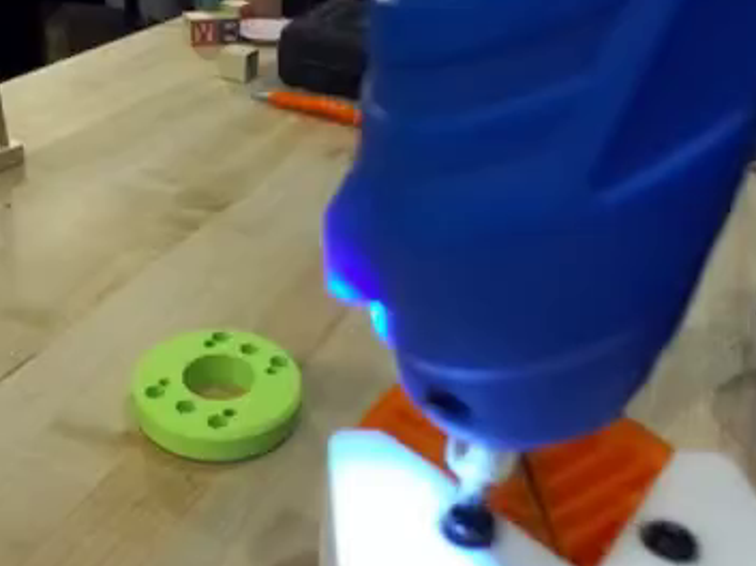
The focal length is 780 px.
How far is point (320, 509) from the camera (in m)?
0.368
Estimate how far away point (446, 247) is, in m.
0.103
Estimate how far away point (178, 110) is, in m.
0.759
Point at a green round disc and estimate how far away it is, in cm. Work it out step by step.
Location: (219, 378)
Opposite edges: (131, 395), (300, 395)
Apparent size = 300 - 131 = 169 px
Real size ≈ 8.6 cm
Depth = focal length × real size / apparent size = 780 × 8.6 / 169 = 39.7 cm
